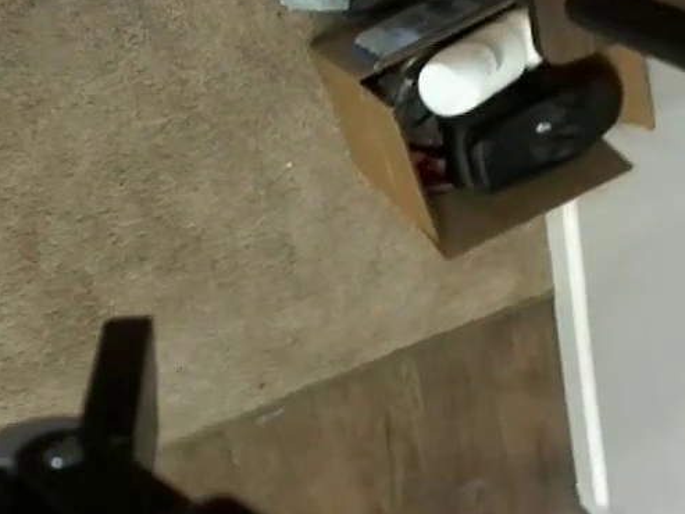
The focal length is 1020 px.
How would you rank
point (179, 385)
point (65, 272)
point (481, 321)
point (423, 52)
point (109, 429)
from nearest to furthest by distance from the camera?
point (109, 429)
point (423, 52)
point (65, 272)
point (179, 385)
point (481, 321)

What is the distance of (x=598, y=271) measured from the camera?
1.653m

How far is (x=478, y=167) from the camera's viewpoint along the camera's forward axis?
1263 millimetres

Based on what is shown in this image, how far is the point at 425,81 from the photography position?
1.221m

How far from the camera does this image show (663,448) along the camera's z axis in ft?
5.446

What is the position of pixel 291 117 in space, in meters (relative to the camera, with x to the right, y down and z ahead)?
(-0.077, -0.204, 1.488)

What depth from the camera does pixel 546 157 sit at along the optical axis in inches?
50.79

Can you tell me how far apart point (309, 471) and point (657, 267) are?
683 mm

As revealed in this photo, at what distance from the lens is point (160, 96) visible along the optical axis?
1.402 m

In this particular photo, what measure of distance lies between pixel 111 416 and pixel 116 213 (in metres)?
1.360

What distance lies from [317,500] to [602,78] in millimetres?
906

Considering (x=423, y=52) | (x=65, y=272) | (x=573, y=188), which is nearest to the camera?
(x=423, y=52)

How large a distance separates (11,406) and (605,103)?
3.128ft

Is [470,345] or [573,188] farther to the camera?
[470,345]

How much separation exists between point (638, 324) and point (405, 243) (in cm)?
37.3

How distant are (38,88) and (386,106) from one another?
47.9cm

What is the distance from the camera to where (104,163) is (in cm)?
141.2

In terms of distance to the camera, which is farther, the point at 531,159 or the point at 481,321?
the point at 481,321

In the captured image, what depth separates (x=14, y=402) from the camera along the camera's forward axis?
1.517 m

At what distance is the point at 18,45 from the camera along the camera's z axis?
130.3 centimetres

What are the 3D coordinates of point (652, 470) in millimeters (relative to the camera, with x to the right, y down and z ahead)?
(502, 350, 1721)

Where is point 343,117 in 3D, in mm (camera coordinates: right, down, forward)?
(-1, -199, 1458)

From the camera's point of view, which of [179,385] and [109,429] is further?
[179,385]
